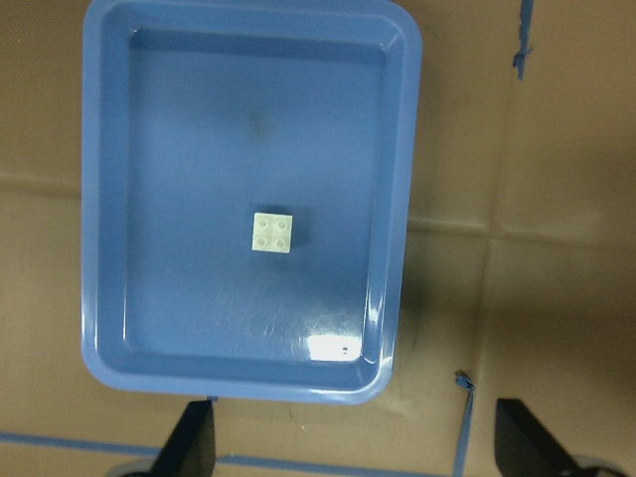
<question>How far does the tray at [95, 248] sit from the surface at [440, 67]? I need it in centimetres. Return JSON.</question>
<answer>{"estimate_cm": 33.7}</answer>
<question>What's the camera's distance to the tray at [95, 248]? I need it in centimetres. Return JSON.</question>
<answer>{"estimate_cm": 38.5}</answer>
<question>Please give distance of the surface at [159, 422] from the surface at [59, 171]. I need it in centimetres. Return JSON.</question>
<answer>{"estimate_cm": 25.5}</answer>
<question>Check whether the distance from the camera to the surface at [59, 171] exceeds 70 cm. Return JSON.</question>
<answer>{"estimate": false}</answer>
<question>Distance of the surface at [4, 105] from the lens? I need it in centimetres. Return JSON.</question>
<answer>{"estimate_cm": 41.1}</answer>
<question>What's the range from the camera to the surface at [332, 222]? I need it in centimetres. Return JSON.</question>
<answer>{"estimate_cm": 41.7}</answer>
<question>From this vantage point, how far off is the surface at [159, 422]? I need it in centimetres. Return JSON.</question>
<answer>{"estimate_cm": 44.5}</answer>
